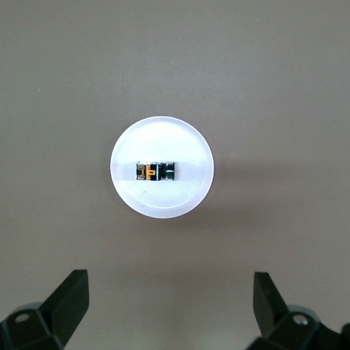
The smooth white plate at (132, 200) and the orange switch at (156, 171) are 8.3 cm apart.
The longest measurement of the orange switch at (156, 171) is around 6.7 cm.
The real-world width of the orange switch at (156, 171) is close to 3.3 cm.
